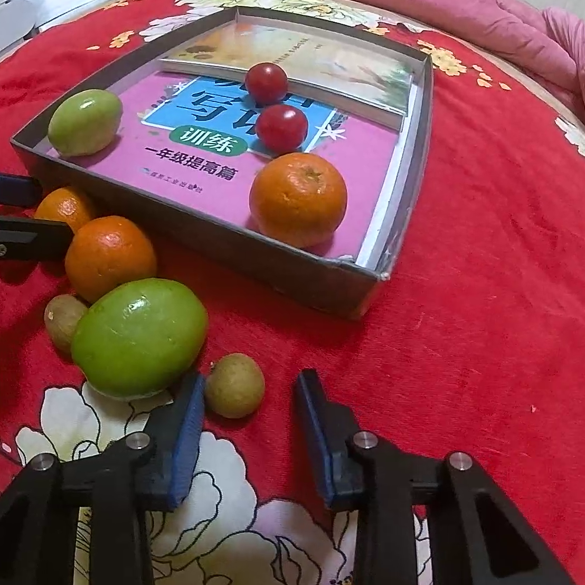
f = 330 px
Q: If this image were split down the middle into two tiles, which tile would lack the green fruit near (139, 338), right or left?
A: Right
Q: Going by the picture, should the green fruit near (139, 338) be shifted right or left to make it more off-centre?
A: Left
